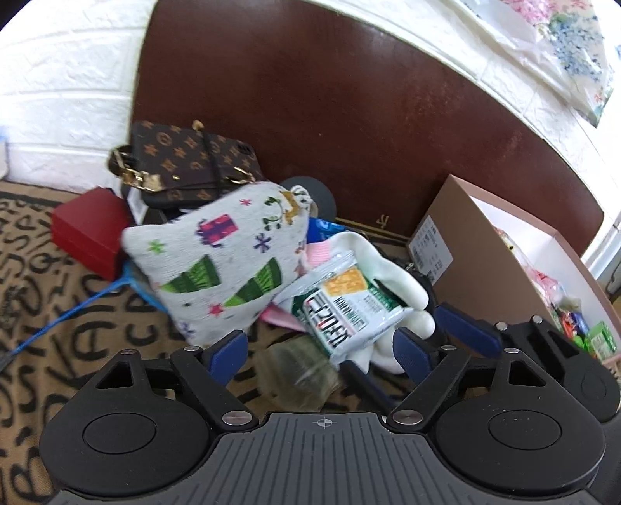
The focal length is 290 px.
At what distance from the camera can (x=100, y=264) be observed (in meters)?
0.178

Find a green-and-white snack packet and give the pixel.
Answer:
(345,307)

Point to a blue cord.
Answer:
(76, 308)

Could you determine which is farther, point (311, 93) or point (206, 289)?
point (311, 93)

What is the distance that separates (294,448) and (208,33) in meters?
0.315

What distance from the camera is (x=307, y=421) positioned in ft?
0.198

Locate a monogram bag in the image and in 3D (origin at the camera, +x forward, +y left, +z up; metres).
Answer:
[186, 163], at (0.193, 0.102, 0.076)

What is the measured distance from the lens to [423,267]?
0.344 metres

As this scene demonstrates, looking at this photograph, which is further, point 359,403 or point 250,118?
point 250,118

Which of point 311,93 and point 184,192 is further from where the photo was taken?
point 311,93

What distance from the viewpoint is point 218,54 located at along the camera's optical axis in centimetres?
21.4

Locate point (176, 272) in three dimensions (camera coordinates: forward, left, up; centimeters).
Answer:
(14.4, 8.0, -0.5)

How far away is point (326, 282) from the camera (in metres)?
0.205

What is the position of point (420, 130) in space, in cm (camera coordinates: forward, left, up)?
(29.1, -11.2, 15.1)

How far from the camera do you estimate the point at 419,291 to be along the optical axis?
0.675 ft

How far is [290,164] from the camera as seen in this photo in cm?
30.5

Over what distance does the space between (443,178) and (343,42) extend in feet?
0.674

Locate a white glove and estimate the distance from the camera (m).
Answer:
[392, 268], 0.210 m

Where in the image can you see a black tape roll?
(316,190)

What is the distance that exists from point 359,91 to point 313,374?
26.4 centimetres

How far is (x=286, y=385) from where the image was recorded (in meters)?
0.177

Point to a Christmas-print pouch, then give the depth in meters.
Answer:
[217,264], 0.158 meters

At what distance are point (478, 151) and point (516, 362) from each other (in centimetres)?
32.3
